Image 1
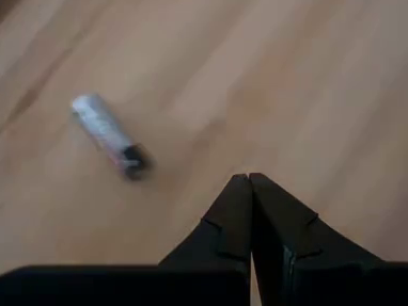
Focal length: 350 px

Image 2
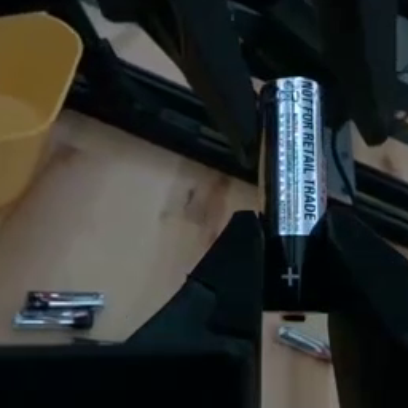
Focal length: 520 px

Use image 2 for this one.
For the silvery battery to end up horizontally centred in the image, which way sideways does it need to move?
left
